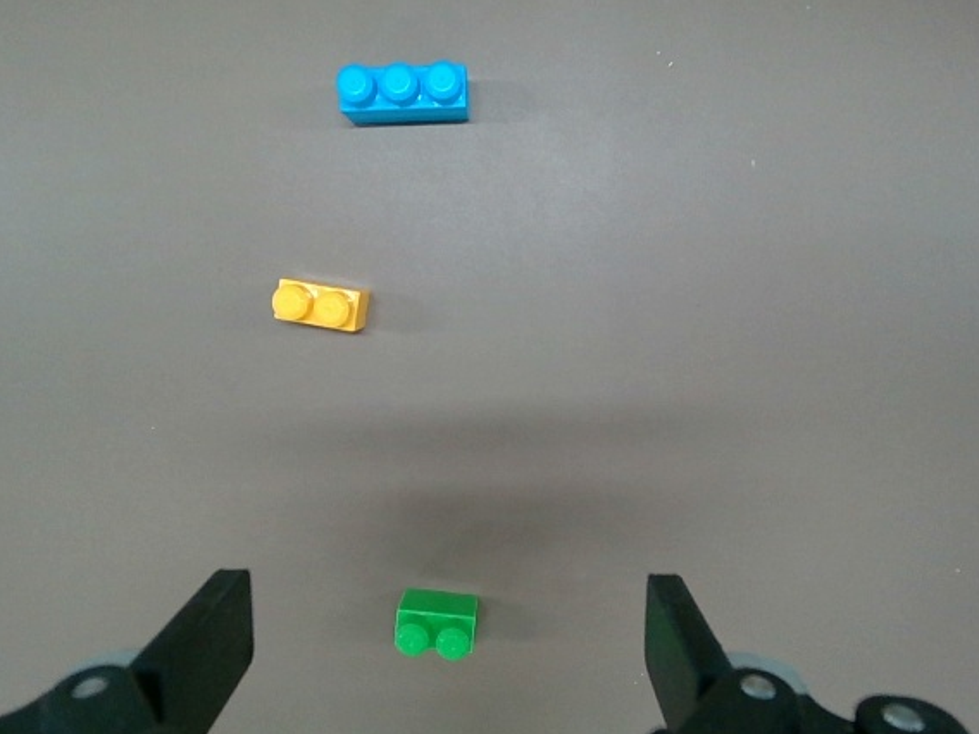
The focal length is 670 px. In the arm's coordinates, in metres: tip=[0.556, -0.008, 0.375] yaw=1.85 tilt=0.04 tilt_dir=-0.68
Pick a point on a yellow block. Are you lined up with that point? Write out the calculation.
Yellow block: pixel (307, 302)
Going straight down, the gripper lands at: (498, 359)
Offset right in the picture: about -0.139 m
Offset up in the picture: about 0.052 m
Picture right, in the arm's axes = (cos(yaw), sin(yaw)) = (cos(1.85), sin(1.85)) = (-0.276, 0.961)
Picture up, in the arm's axes = (-sin(yaw), cos(yaw)) = (-0.961, -0.276)
Move = offset right * picture right + offset up * picture up = -0.139 * (-0.276, 0.961) + 0.052 * (-0.961, -0.276) = (-0.012, -0.148) m
Goal = tip + move = (0.556, -0.008) + (-0.012, -0.148) = (0.544, -0.156) m
Length of the move = sqrt((-0.012)^2 + (-0.148)^2) = 0.148 m
Lined up (within 0.02 m)? 0.148 >= 0.02, so no
